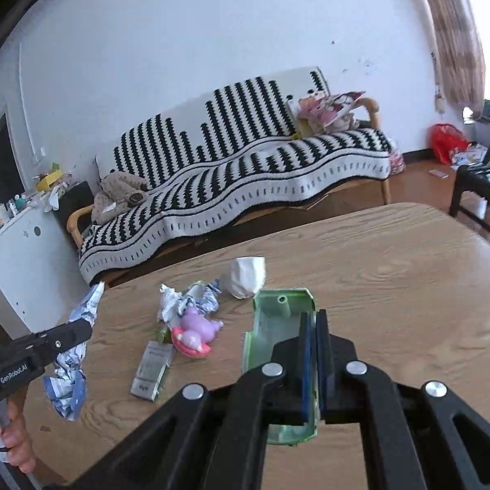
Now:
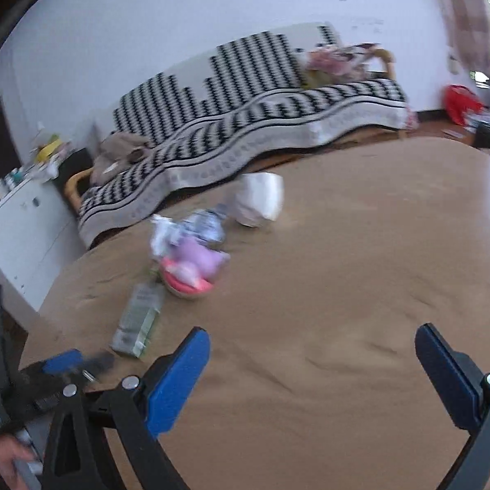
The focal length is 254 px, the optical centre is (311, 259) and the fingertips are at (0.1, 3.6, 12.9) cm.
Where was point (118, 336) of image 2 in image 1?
[136, 383]
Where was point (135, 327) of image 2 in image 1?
[151, 378]
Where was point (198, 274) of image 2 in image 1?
[200, 340]
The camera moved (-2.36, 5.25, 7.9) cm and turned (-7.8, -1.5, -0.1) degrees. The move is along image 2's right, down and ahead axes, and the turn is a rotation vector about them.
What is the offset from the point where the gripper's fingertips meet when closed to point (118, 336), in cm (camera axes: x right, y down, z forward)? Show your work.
In image 1: (136, 383)
Lens distortion: too large to triangulate
Estimated depth ~ 22.6 cm
Right of the camera ~ -23.1 cm
Down from the camera ~ 9.2 cm
Offset = (right, down, depth) - fingertips = (-23.1, 9.2, 22.6) - (0.1, 3.6, 12.9) = (-23.2, 5.6, 9.7) cm
Between the fingers? no
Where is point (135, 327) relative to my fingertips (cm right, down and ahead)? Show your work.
In image 1: (151, 378)
Lens distortion: too large to triangulate
Estimated depth ~ 23.2 cm
Right of the camera ~ -20.3 cm
Down from the camera ~ 7.8 cm
Offset = (right, down, depth) - fingertips = (-20.3, 7.8, 23.2) - (0.1, 3.6, 12.9) = (-20.4, 4.2, 10.3) cm
Between the fingers? no
